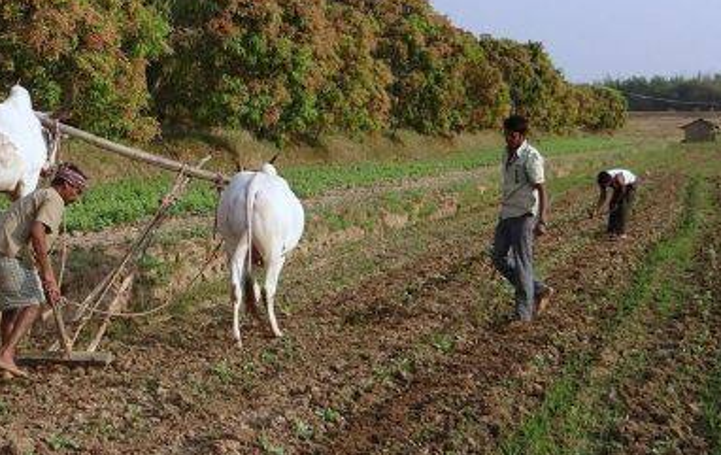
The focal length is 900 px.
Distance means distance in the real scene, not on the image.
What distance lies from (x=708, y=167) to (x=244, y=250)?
31.0 metres

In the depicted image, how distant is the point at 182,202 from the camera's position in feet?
47.2

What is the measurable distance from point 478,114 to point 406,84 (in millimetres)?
7086

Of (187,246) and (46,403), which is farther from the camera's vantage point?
(187,246)

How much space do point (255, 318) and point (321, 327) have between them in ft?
2.09

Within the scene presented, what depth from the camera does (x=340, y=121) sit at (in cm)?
2981

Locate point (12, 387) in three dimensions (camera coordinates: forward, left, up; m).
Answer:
(6.38, 2.43, -1.12)

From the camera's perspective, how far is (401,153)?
3469cm

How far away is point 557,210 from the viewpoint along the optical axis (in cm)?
1932

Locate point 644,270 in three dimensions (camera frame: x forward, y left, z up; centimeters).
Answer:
(1163, -368, -56)

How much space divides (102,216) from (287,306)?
404 cm

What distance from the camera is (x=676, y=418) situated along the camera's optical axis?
20.1 feet

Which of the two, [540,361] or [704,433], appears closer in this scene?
[704,433]

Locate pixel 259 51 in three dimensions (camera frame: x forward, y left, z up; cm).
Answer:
(2343, 263, 459)

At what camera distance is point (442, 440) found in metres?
5.72

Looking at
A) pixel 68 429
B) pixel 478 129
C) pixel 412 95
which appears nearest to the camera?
pixel 68 429

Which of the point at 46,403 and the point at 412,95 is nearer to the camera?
the point at 46,403

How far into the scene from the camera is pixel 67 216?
39.2 feet

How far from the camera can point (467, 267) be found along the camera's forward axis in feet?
38.9

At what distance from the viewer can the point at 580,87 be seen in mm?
70163

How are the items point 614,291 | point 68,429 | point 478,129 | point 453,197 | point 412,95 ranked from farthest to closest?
point 478,129
point 412,95
point 453,197
point 614,291
point 68,429

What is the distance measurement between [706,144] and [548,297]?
2235 inches

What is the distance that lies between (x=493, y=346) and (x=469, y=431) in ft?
7.14
